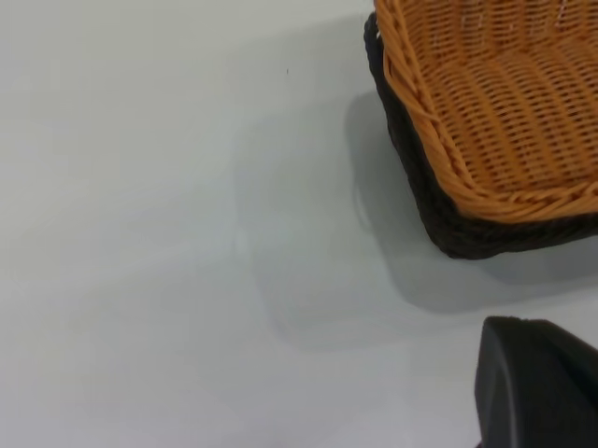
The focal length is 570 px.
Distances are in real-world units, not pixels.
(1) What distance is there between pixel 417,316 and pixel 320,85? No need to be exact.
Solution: 0.22 m.
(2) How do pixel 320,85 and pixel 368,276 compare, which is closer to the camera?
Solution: Pixel 368,276.
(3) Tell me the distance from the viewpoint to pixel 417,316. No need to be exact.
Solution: 0.42 m.
